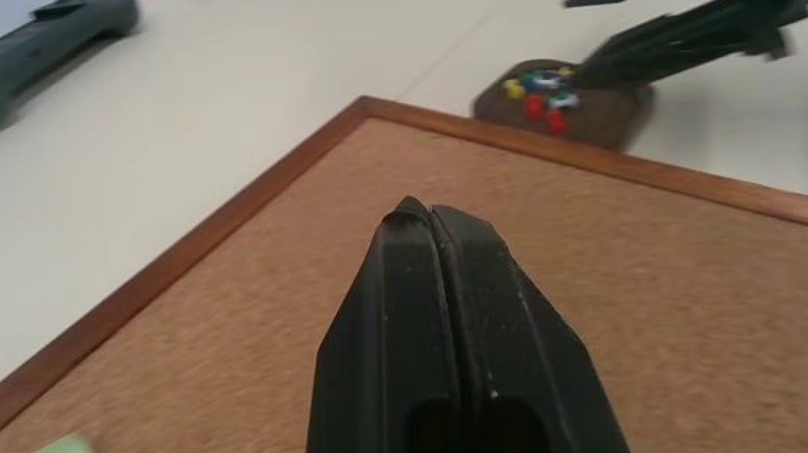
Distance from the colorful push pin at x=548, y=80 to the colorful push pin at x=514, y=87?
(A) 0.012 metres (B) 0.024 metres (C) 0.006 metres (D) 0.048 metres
B

